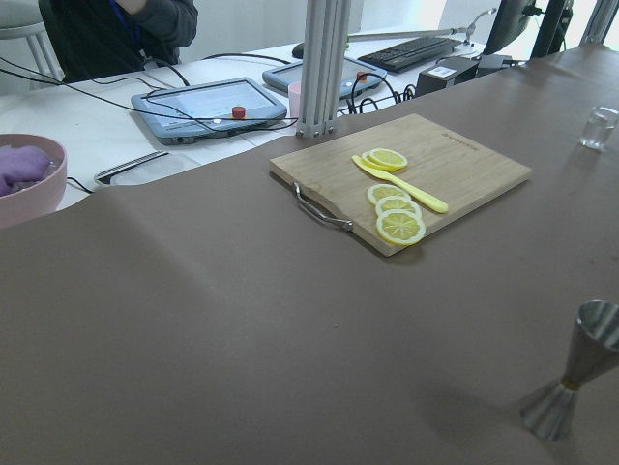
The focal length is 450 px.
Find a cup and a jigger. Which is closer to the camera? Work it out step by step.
Cup: pixel (603, 120), depth ≈ 79.3 cm
Jigger: pixel (546, 414), depth ≈ 36.2 cm
Depths: 36.2 < 79.3
Answer: jigger
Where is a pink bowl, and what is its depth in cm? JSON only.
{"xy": [37, 201], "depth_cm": 59.8}
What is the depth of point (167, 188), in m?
0.594
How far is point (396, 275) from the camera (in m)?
0.496
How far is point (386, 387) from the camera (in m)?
0.385
